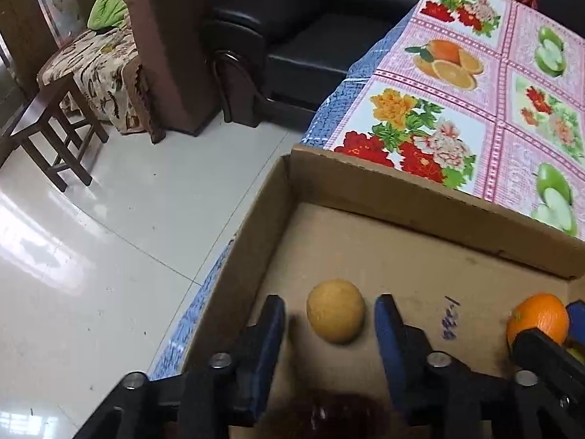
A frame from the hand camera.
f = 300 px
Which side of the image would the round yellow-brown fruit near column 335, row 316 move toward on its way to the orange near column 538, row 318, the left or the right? right
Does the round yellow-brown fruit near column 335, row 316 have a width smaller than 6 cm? yes
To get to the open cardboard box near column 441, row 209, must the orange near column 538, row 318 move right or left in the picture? left
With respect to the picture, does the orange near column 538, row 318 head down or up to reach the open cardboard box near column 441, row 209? up
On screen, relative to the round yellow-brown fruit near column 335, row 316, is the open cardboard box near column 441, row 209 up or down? up
